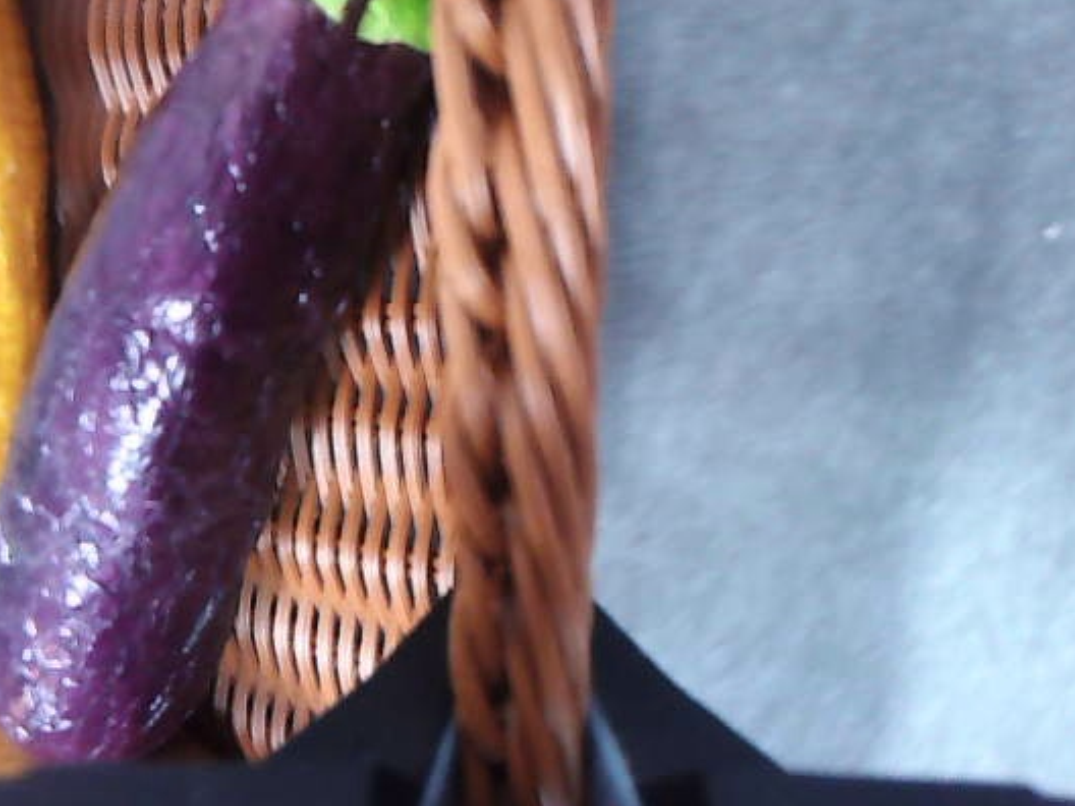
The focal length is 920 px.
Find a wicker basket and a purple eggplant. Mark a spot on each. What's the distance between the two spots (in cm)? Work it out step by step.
Wicker basket: at (355, 558), depth ≈ 16.8 cm
Purple eggplant: at (233, 239), depth ≈ 13.1 cm
Gap across the image ≈ 5.3 cm
Depth gap = 16.8 - 13.1 = 3.7 cm
Distance = sqrt(gap across the image^2 + depth gap^2) = sqrt(5.3^2 + 3.7^2) = 6.5 cm
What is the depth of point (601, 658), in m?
0.100
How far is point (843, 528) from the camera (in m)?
0.156
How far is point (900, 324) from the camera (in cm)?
14.7
